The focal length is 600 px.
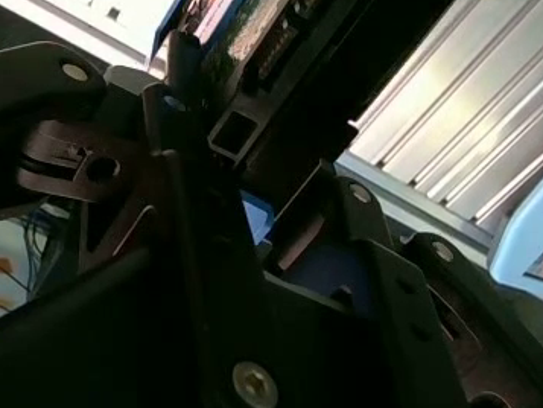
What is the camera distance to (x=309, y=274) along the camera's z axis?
0.123m

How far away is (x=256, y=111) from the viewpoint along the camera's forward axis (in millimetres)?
124

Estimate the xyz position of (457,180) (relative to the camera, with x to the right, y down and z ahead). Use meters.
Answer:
(0.171, -0.024, 0.593)

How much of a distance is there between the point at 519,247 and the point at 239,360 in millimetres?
563

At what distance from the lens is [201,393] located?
0.069 metres

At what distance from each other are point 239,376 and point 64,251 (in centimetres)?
131.1

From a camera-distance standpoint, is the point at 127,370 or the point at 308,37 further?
the point at 308,37

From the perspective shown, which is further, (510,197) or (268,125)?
(510,197)

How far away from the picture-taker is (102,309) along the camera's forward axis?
76 millimetres

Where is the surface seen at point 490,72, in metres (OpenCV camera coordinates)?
(0.182, -0.112, 0.526)

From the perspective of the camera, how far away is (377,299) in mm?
98

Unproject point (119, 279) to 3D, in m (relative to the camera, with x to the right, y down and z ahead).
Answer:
(-0.021, 0.010, 0.081)

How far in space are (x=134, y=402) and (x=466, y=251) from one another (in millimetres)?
616

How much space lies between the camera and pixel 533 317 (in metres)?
1.988

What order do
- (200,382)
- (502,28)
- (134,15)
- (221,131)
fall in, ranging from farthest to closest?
1. (502,28)
2. (134,15)
3. (221,131)
4. (200,382)

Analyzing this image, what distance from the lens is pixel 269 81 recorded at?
0.400 feet

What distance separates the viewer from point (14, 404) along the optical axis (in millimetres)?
59

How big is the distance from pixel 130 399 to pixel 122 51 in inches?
17.92

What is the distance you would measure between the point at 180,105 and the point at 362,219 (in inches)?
1.67

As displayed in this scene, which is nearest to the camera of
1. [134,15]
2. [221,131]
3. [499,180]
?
[221,131]

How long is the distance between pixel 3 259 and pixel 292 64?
5.092 ft

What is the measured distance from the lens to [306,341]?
8.8 cm

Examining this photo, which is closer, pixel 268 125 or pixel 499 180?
pixel 268 125
